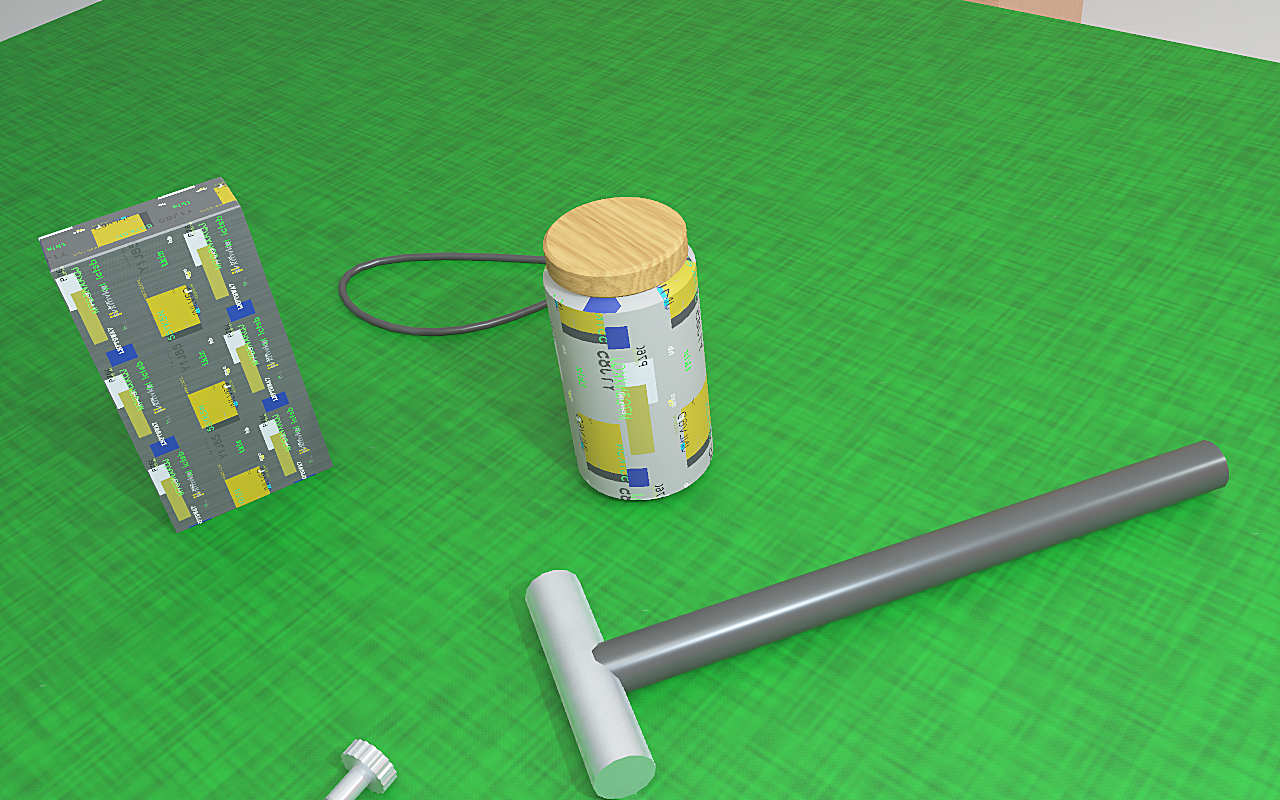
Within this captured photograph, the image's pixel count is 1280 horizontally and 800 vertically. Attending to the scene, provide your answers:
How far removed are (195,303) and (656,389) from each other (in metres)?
0.227

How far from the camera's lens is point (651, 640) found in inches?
21.54

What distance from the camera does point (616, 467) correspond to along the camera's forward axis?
2.073 feet

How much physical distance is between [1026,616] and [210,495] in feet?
1.376

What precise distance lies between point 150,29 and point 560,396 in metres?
0.775

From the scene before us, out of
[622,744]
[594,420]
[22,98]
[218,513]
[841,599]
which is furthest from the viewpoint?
[22,98]

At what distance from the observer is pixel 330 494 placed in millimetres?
682

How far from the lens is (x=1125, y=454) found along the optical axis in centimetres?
64.0

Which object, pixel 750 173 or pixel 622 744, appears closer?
pixel 622 744

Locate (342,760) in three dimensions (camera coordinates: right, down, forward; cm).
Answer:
(-12.6, 15.3, 53.0)

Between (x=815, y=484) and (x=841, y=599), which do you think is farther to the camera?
(x=815, y=484)

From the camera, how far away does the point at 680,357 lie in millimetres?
598

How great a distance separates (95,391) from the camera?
0.780 metres

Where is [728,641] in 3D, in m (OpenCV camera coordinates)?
(0.039, 0.106, 0.550)

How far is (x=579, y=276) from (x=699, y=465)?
0.136 meters

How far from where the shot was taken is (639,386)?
0.596 meters

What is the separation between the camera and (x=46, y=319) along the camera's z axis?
2.790ft
